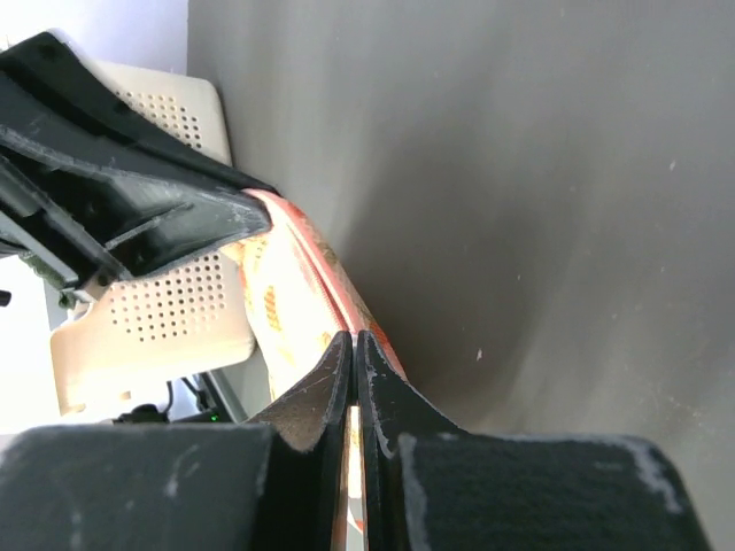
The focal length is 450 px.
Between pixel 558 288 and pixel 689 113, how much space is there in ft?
0.278

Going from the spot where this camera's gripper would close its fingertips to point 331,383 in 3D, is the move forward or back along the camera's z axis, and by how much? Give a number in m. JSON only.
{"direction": "back", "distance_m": 0.052}

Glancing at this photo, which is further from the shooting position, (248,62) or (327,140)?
(248,62)

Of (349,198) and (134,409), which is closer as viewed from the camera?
(349,198)

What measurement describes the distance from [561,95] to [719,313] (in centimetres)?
10.8

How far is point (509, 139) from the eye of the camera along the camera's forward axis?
0.722 ft

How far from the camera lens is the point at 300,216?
18.9 centimetres

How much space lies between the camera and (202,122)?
1.623ft

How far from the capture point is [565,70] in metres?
0.194

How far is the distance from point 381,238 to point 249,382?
0.325 metres

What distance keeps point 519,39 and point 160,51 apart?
62.0 centimetres

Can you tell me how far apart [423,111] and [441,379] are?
162mm

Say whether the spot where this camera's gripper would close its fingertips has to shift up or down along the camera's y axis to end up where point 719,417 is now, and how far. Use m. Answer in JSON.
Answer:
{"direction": "down", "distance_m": 0.030}

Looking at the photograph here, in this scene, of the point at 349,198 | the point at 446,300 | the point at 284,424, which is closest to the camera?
the point at 284,424

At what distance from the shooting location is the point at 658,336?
17.6 cm

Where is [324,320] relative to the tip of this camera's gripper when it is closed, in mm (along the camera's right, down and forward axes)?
(-13, -4, 22)

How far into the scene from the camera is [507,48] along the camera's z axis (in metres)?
0.215

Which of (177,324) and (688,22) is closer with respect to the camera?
(688,22)

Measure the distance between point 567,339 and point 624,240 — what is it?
5.2 centimetres

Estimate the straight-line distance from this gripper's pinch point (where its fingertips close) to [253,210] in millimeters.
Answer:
78

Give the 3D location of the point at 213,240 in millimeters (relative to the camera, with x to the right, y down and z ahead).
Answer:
(-71, -18, 206)

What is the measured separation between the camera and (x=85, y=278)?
0.207 m

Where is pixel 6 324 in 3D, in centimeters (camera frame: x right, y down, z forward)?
(-56.5, 7.0, 69.6)

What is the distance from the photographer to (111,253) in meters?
0.206

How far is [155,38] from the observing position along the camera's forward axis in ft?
2.099

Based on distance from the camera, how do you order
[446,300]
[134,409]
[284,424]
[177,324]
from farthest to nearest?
[134,409] → [177,324] → [446,300] → [284,424]

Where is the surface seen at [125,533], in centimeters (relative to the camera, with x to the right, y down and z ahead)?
(-1.6, 1.7, 2.9)
